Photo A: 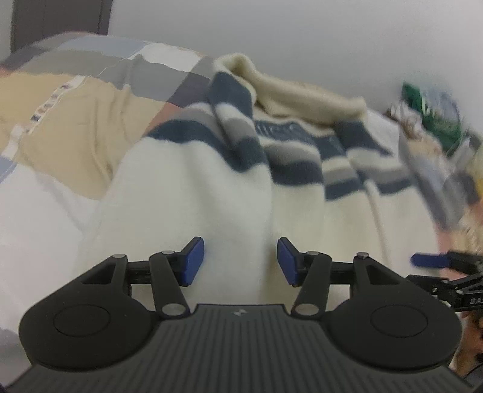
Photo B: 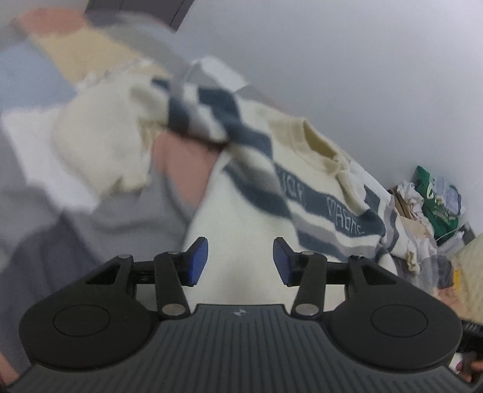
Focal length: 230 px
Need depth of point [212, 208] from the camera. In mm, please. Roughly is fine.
275
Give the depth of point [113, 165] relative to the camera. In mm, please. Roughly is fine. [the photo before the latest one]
209
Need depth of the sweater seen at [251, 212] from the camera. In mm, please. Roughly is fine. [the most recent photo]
308
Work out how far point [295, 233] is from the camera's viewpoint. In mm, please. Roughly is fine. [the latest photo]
327
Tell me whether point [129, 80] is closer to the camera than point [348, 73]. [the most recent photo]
Yes
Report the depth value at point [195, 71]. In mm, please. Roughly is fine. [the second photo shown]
562
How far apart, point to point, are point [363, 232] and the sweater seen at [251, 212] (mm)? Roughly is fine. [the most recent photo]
314
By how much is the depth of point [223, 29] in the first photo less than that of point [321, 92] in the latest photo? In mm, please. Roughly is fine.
215
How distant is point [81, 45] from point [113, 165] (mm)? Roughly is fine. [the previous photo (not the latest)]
553
